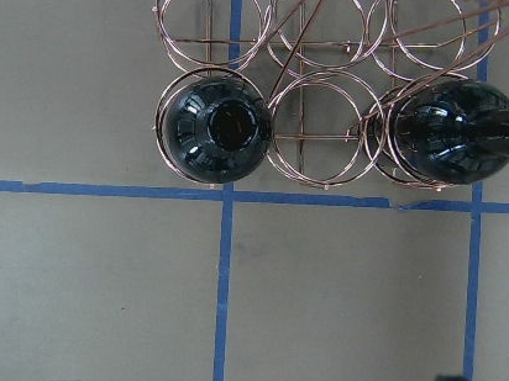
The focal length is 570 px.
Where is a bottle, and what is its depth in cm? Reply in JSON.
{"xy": [216, 122], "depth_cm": 27.8}
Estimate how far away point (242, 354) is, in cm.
53.3
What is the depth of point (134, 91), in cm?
52.7
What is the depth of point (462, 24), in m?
0.538
